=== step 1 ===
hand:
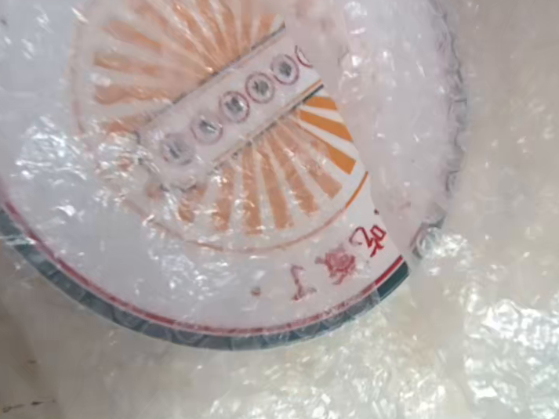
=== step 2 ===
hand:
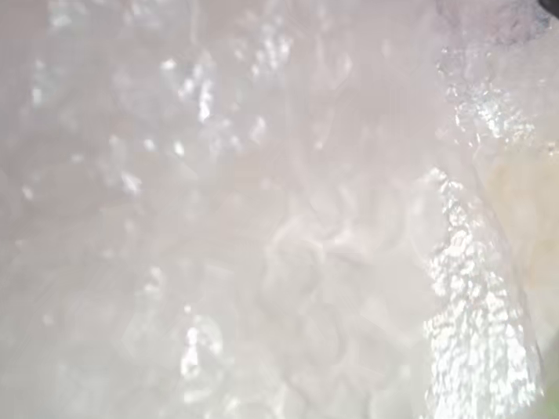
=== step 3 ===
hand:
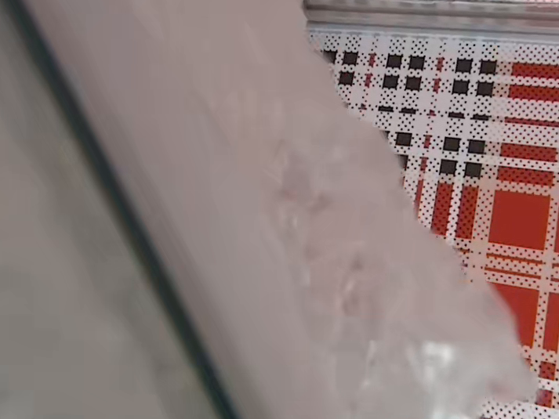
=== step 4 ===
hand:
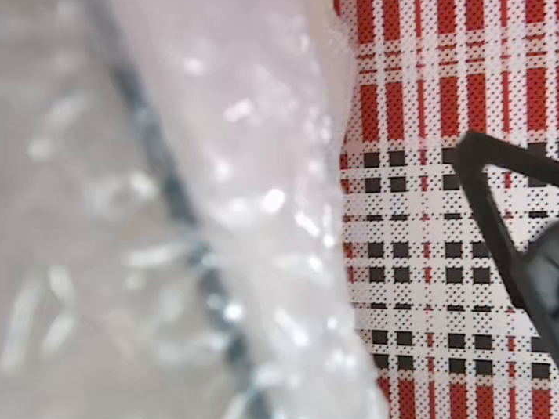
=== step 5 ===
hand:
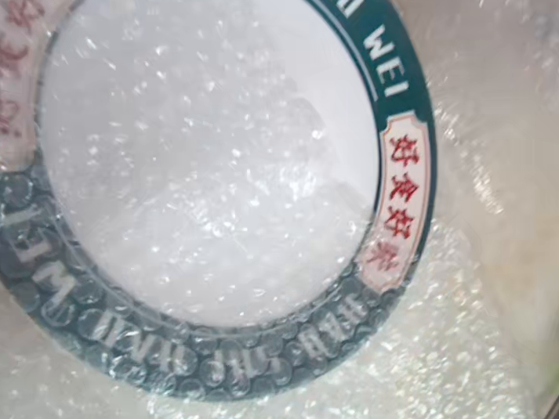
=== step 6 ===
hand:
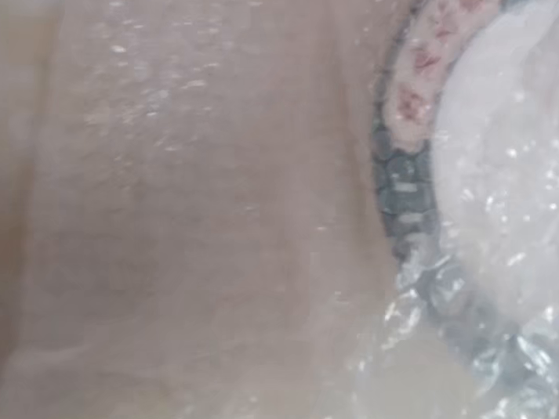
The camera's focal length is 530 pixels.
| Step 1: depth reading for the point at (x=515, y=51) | 24 centimetres |
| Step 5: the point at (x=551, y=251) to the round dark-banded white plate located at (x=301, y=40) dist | 24 centimetres |
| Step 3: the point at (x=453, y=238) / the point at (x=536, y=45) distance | 28 centimetres |
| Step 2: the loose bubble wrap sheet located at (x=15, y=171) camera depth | 21 centimetres |
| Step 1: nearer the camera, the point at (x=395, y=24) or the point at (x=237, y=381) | the point at (x=237, y=381) |
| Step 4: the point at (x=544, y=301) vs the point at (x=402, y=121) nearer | the point at (x=544, y=301) |
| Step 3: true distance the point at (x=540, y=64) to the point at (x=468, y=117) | 12 centimetres |
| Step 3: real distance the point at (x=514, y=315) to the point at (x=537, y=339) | 4 centimetres |
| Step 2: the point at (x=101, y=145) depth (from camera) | 22 centimetres |
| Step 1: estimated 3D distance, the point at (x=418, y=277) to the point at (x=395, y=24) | 10 centimetres |
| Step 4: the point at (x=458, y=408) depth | 64 centimetres |
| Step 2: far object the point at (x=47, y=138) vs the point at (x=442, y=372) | the point at (x=442, y=372) |
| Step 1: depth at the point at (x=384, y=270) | 21 centimetres |
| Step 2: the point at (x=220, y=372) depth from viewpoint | 23 centimetres |
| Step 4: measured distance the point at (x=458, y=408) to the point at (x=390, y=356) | 11 centimetres |
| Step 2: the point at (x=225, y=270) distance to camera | 23 centimetres |
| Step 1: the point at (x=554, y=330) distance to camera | 23 centimetres |
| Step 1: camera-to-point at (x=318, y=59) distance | 22 centimetres |
